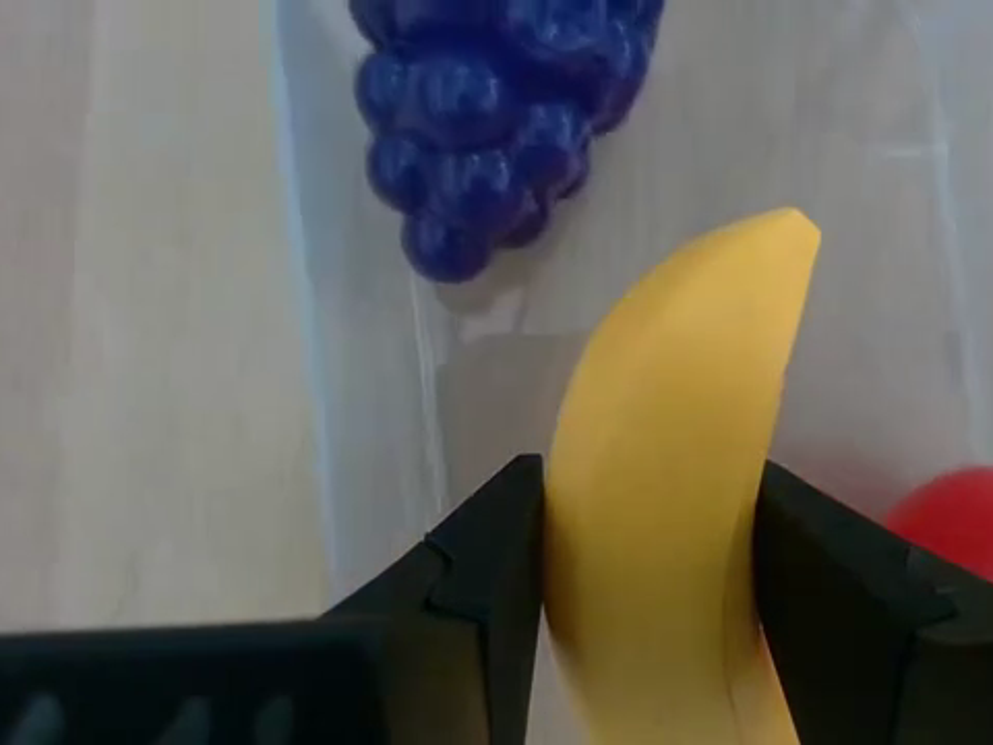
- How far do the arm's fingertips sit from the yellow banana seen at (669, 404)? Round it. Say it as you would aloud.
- three centimetres
